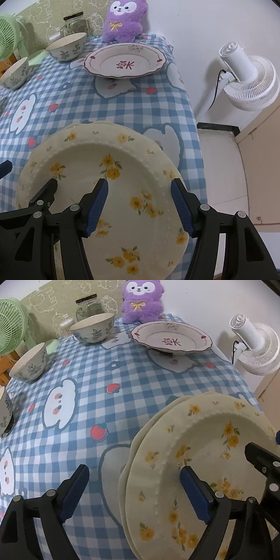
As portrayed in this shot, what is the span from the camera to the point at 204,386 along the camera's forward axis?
193mm

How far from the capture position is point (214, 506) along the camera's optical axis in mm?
60

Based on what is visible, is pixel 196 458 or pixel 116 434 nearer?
pixel 196 458

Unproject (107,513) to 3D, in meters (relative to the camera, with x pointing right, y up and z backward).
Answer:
(-0.035, -0.103, -0.117)

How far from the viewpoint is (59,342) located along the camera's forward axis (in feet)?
1.190

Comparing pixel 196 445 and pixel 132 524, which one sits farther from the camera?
pixel 196 445

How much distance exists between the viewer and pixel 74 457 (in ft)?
0.502

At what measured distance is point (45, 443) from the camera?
167 millimetres

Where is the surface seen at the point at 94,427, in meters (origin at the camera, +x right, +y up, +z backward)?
(-0.061, -0.009, -0.173)

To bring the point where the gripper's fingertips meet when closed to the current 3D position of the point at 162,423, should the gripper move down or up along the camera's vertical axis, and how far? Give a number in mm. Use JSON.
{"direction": "up", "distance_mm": 42}

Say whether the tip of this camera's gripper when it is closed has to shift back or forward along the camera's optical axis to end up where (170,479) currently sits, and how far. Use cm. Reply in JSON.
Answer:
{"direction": "back", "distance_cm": 2.3}

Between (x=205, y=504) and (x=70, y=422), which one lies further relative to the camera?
(x=70, y=422)

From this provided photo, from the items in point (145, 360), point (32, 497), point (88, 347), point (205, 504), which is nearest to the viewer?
point (205, 504)

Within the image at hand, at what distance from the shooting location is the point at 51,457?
6.08 inches

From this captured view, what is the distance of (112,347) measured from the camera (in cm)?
27.8

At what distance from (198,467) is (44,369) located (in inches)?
16.33

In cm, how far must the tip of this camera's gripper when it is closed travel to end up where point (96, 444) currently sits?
6.1

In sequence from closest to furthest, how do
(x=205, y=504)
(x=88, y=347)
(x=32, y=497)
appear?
(x=205, y=504)
(x=32, y=497)
(x=88, y=347)

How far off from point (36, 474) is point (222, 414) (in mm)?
260

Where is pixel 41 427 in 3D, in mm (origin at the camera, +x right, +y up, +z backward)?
(-170, -9, -183)

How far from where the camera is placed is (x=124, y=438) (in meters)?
0.161

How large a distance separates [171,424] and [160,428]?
11 mm

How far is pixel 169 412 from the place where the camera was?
4.95 inches

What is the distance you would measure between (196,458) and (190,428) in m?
0.036

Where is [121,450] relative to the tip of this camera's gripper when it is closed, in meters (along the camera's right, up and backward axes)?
(-0.015, 0.009, -0.027)

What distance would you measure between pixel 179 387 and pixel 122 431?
10.9 cm

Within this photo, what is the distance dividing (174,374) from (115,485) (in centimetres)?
18.9
